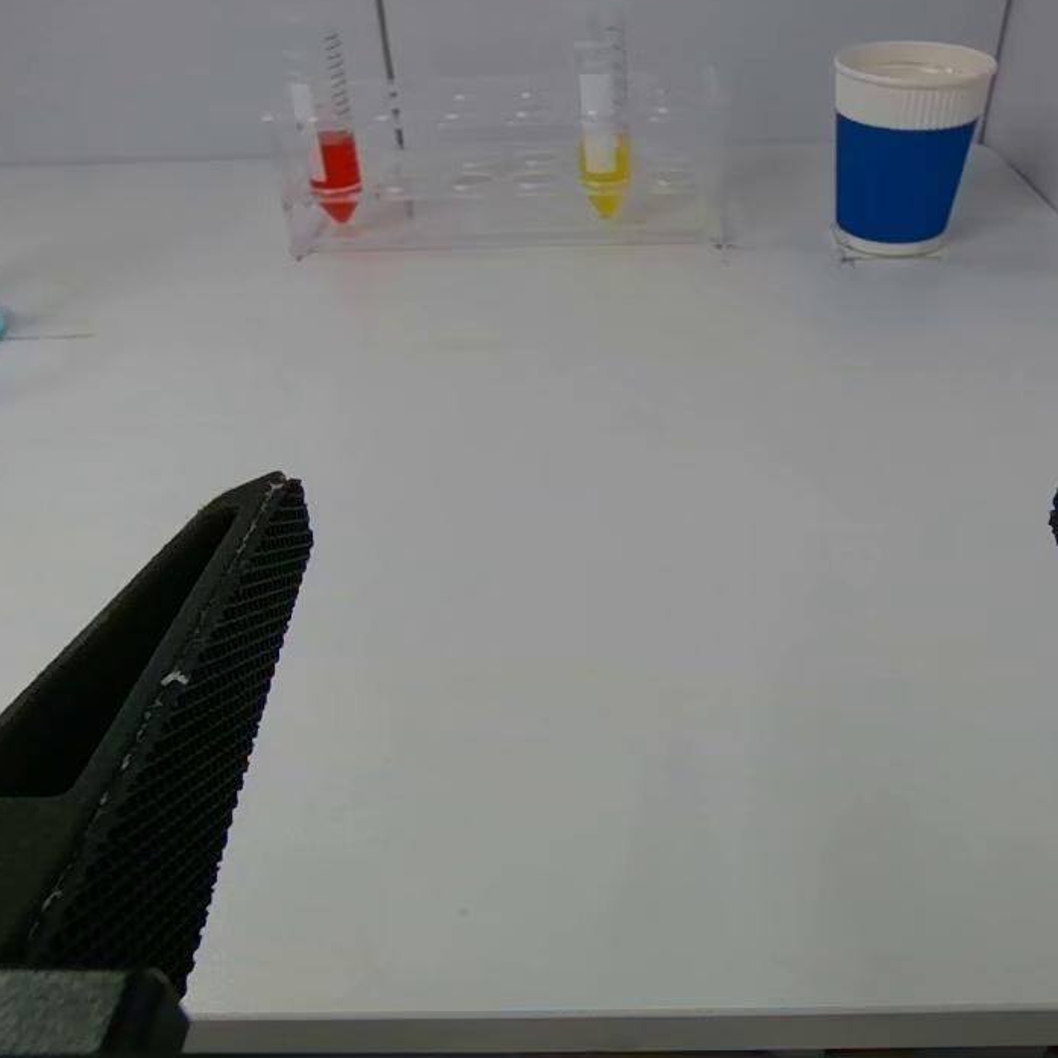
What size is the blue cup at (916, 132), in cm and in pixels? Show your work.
True size ≈ 10.9 cm
Edges: (916, 41), (916, 254)
Apparent size = 254 − 41 = 213 px
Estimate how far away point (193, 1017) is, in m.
0.212
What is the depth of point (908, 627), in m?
0.301
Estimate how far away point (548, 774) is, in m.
0.261
